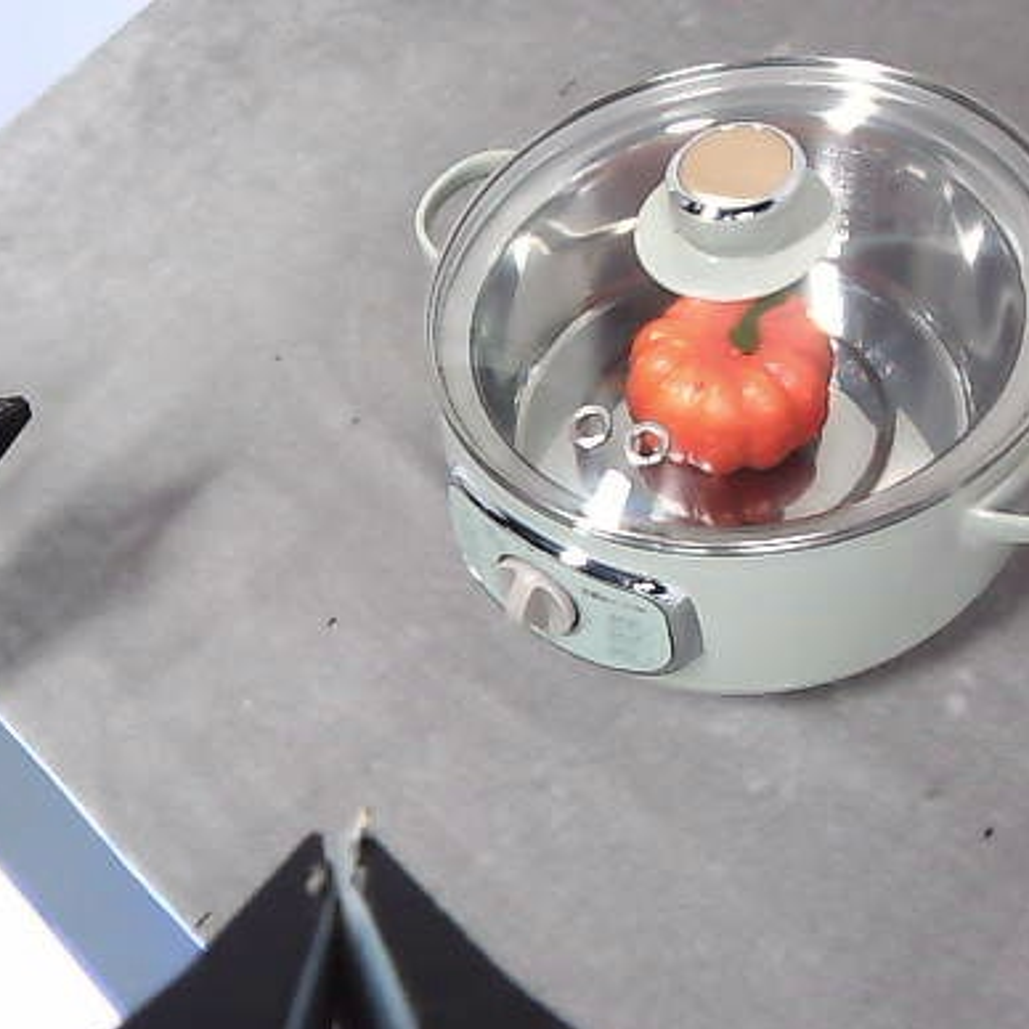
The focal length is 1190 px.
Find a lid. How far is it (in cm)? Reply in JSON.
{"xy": [741, 216], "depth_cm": 41.1}
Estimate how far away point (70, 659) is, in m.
0.624
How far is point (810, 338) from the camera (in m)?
0.477
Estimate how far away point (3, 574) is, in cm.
66.1
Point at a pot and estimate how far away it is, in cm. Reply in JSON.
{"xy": [743, 598], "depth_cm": 44.3}
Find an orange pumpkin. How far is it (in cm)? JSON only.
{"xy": [735, 380], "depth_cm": 47.7}
